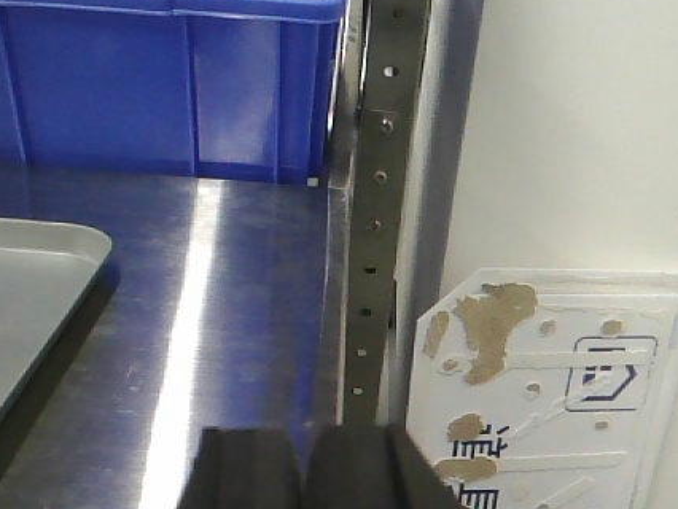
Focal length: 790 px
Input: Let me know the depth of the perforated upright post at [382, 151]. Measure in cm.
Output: Roughly 72.8 centimetres.
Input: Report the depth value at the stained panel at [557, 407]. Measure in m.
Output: Roughly 0.908 metres.
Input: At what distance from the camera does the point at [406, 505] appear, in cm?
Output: Roughly 9.1 centimetres.
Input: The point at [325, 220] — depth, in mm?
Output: Roughly 542 millimetres.
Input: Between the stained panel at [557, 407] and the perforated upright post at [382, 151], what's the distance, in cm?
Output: Roughly 38.5 centimetres.
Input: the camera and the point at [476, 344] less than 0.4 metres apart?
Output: No.
